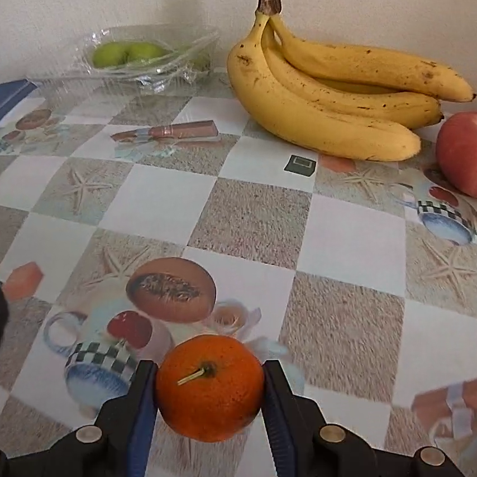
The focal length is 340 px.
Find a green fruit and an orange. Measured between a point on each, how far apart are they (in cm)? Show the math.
Green fruit: at (112, 53), depth ~ 32.2 cm
Orange: at (208, 409), depth ~ 10.0 cm
Offset across the image ~ 32.3 cm
Depth offset = 32.2 - 10.0 = 22.2 cm
Total distance = sqrt(offset across the image**2 + depth offset**2) = sqrt(32.3**2 + 22.2**2) = 39.2 cm
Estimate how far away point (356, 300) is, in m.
0.172
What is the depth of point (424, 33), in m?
0.216
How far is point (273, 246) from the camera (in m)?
0.196
